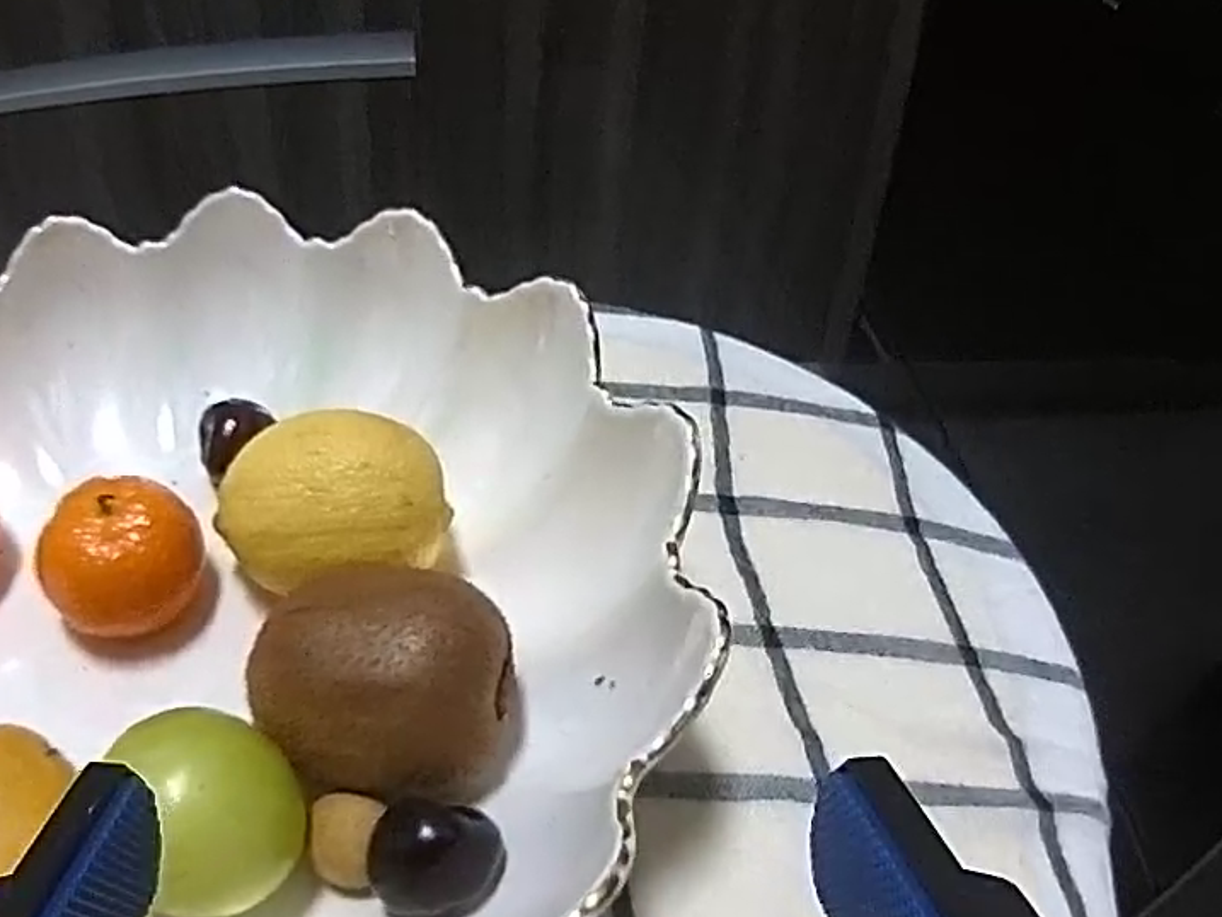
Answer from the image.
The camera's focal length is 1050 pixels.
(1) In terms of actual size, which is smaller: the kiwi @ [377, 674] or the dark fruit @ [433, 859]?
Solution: the dark fruit
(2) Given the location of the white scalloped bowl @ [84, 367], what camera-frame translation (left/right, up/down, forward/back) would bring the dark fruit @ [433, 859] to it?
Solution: 4.9 inches to the left; 4.7 inches up; 4.9 inches forward
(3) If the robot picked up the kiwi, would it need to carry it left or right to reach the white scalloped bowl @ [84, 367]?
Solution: left
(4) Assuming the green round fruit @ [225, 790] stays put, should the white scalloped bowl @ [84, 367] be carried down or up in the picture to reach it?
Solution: down
